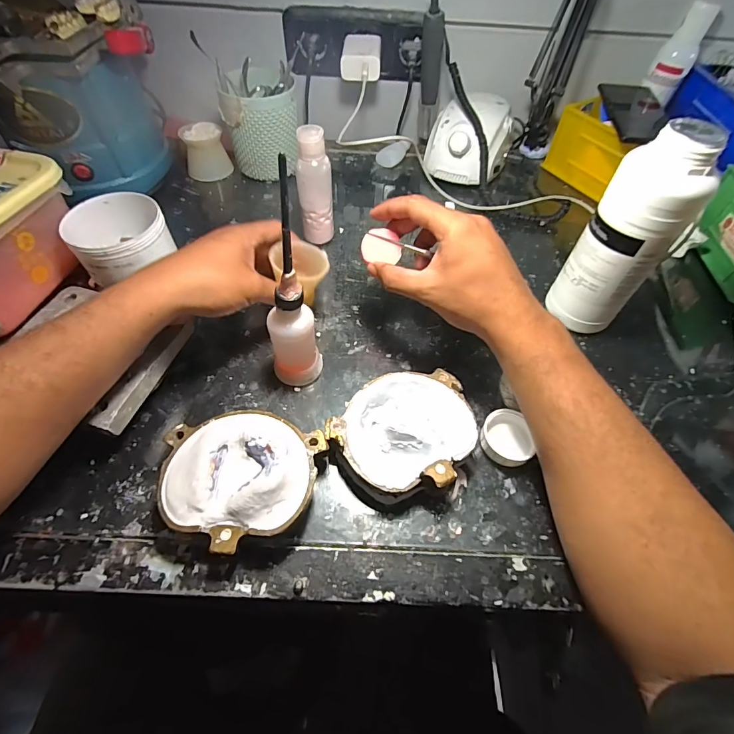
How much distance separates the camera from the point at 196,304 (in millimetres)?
294

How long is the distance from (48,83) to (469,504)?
1.862ft

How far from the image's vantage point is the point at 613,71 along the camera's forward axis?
56.3cm

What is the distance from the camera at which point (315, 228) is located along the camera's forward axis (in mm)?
452

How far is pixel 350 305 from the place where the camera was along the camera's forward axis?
42.3cm

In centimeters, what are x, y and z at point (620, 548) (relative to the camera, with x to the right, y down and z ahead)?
(15.0, 10.7, 23.6)

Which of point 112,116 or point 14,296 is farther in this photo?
point 112,116

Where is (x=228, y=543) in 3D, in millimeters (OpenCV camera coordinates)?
(-91, 116, 265)

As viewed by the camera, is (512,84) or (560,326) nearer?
(560,326)

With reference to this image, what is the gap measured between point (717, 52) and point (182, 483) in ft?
2.836

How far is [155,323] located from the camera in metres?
0.283

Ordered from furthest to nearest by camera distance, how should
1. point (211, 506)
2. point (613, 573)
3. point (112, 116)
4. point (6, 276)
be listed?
1. point (112, 116)
2. point (6, 276)
3. point (211, 506)
4. point (613, 573)

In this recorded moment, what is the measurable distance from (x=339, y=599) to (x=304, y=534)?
0.159ft

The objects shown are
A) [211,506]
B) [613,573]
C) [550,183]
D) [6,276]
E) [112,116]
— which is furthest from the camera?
[550,183]

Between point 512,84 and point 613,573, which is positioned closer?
point 613,573

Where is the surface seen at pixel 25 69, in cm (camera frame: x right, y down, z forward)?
(-33.1, -28.9, 37.6)

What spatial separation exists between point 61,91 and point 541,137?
622mm

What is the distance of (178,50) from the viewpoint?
1.803ft

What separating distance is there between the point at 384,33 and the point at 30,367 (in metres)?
0.601

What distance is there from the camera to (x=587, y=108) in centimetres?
54.5

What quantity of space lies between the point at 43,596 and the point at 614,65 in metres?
1.324

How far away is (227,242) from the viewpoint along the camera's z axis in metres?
0.321

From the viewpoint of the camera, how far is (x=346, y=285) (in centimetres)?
44.1
